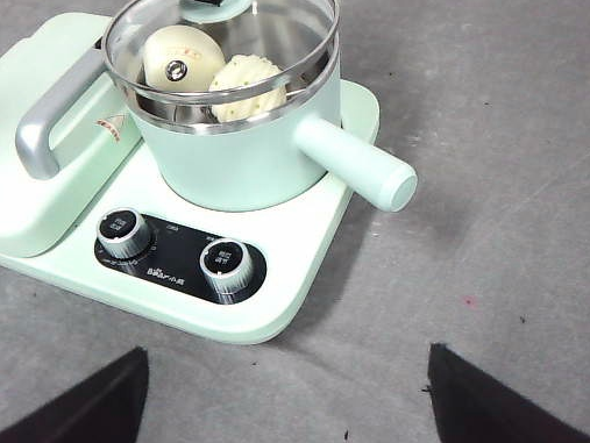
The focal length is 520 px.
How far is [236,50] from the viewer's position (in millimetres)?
382

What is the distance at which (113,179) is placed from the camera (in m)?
0.421

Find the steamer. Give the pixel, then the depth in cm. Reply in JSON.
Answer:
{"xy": [244, 158], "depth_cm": 34.5}

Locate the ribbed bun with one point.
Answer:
(246, 83)

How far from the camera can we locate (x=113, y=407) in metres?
0.100

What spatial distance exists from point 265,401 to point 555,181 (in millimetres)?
295

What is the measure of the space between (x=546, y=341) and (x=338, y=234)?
0.558ft

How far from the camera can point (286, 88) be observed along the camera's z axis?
329mm

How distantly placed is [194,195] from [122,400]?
28.9cm

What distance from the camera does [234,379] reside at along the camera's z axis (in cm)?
36.7

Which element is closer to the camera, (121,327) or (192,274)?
(192,274)

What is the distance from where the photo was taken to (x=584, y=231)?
408 millimetres

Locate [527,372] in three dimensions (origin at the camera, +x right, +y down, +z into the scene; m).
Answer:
(0.154, 0.100, 0.348)

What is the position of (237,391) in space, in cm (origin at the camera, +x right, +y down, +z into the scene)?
(-4.0, 11.8, 36.1)

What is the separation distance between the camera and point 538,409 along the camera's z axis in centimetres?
9.0

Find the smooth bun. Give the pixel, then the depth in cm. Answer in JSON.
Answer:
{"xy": [179, 56], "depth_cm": 37.4}

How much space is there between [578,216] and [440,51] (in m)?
0.236

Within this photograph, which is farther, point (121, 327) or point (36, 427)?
point (121, 327)

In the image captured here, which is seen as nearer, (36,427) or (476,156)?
(36,427)

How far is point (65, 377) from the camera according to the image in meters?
0.383
